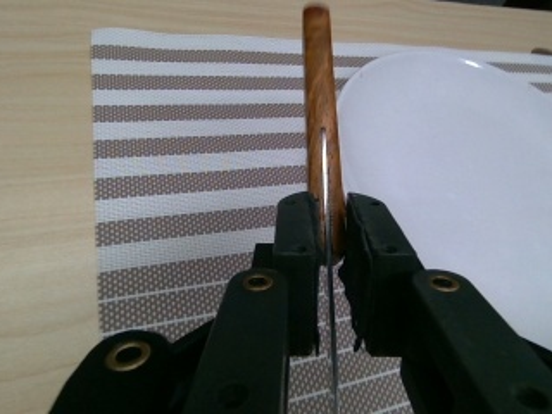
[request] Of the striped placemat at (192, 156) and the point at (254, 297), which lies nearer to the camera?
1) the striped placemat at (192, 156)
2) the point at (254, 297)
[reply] 2) the point at (254, 297)
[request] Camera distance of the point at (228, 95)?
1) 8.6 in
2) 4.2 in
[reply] 1) 8.6 in
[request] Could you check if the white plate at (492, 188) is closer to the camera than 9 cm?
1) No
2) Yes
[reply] 1) No
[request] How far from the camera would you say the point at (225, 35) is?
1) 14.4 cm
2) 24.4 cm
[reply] 2) 24.4 cm
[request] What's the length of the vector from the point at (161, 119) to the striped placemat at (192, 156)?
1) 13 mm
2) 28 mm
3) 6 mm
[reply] 2) 28 mm
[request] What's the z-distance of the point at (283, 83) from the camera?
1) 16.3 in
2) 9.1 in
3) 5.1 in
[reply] 2) 9.1 in
